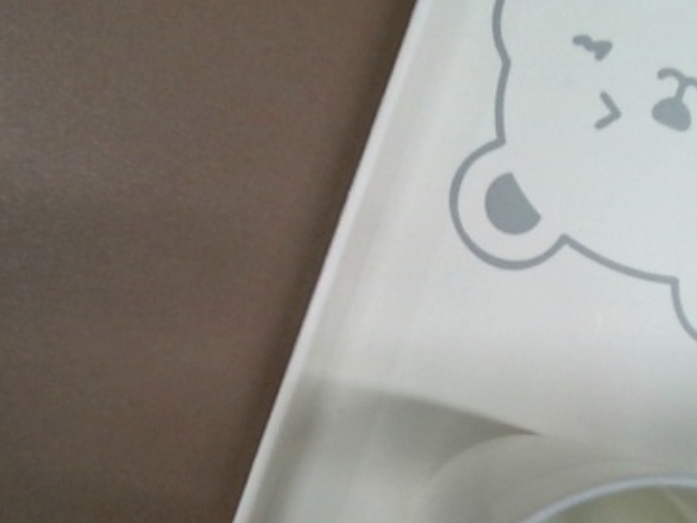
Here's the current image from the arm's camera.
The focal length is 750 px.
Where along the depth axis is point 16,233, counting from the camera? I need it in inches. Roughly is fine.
It's about 7 in away.
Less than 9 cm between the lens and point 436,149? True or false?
false
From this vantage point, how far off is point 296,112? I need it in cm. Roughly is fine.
Maybe 19 cm.
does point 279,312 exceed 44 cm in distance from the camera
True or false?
false
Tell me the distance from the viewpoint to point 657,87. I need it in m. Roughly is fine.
It's roughly 0.19 m from the lens.
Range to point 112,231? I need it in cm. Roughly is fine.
19 cm.
